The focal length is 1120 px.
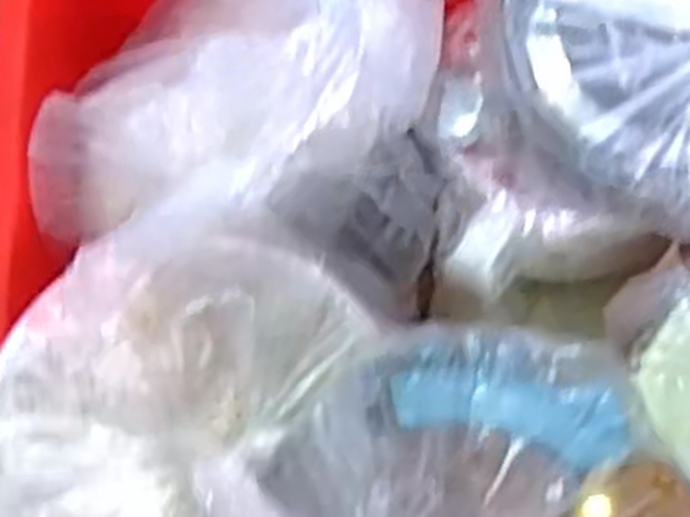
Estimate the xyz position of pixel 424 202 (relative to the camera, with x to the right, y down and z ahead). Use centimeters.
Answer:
(3.6, -2.6, 52.0)

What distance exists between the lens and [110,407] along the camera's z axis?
1.471 ft

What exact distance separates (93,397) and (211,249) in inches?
3.06

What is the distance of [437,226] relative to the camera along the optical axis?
0.52 m

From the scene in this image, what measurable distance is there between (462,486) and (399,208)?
177 mm

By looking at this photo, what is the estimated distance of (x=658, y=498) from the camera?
0.34m

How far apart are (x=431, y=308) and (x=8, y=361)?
0.22 m

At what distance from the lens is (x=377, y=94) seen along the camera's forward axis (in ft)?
1.54

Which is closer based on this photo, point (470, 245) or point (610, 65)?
point (610, 65)

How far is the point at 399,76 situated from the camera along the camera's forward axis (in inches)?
18.48

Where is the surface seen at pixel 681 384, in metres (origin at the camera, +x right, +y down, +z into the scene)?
(0.134, 0.051, 0.453)

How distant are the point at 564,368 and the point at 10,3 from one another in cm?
29.8

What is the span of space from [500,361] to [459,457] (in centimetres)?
3.6

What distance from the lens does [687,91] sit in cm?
43.7

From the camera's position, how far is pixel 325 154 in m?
0.47

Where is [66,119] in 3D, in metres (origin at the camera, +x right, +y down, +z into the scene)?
(-0.117, -0.058, 0.466)

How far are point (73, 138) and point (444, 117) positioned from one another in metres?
0.17

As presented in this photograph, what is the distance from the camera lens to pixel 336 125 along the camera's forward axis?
464mm

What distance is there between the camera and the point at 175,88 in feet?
1.40
